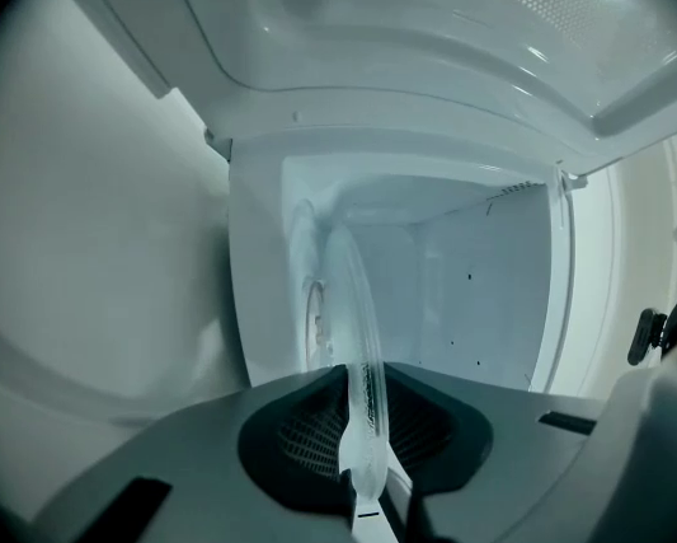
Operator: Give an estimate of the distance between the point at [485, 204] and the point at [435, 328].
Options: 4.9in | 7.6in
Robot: 7.6in
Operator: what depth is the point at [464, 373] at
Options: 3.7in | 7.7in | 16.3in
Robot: 7.7in
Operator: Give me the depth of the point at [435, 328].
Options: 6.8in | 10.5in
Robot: 10.5in
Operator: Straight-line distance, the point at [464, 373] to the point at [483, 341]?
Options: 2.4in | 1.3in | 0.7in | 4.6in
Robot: 2.4in
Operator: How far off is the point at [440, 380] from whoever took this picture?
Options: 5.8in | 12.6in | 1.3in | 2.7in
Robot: 2.7in
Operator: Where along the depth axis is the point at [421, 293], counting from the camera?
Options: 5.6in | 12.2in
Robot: 12.2in
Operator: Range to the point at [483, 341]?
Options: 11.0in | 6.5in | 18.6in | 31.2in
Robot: 6.5in
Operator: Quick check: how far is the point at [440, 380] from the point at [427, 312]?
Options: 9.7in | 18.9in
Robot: 9.7in
